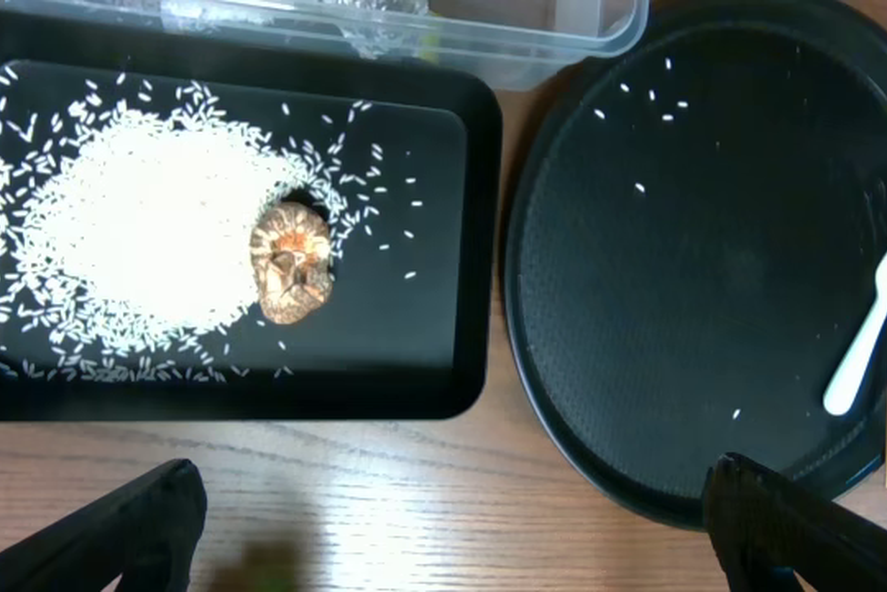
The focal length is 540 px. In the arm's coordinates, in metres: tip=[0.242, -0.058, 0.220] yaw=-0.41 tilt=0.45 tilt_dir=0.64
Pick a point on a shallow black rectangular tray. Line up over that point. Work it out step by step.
Shallow black rectangular tray: pixel (388, 351)
Spot straight below the gripper: (365, 326)
Gap right in the image ≈ 0.014 m
Gap up in the image ≈ -0.015 m
Image right, in the arm's axes = (cos(yaw), sin(yaw)) = (cos(-0.41), sin(-0.41)) = (0.917, -0.399)
Image up, in the arm's axes = (-sin(yaw), cos(yaw)) = (0.399, 0.917)
Move = gap right × image right + gap up × image up = 0.014 × (0.917, -0.399) + (-0.015) × (0.399, 0.917) = (0.007, -0.019) m
New position = tip + move = (0.242, -0.058) + (0.007, -0.019) = (0.249, -0.077) m
Length of the move = √(0.007² + (-0.019)²) = 0.02025 m
Already lined up (within 0.02 m)? 0.02025 ≥ 0.02, so no
